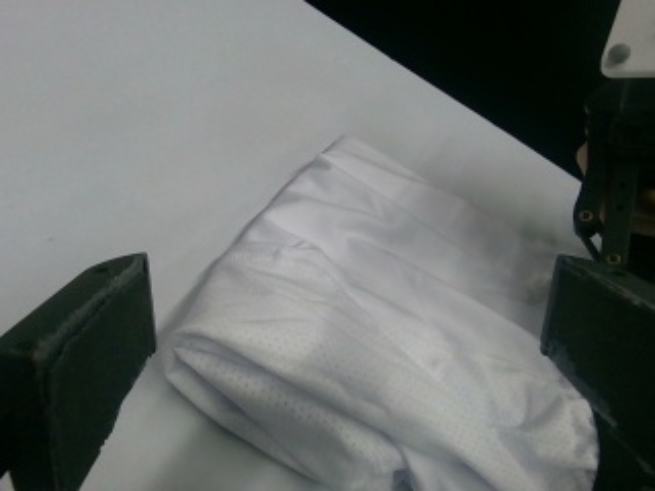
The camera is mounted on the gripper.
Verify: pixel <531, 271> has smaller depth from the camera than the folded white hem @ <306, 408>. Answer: No
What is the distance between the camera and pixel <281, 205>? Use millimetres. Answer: 220 mm
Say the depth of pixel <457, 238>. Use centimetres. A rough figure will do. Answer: 28 cm
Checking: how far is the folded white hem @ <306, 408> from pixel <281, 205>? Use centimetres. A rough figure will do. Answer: 11 cm
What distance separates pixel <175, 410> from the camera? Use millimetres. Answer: 137 mm
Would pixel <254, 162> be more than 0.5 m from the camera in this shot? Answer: No
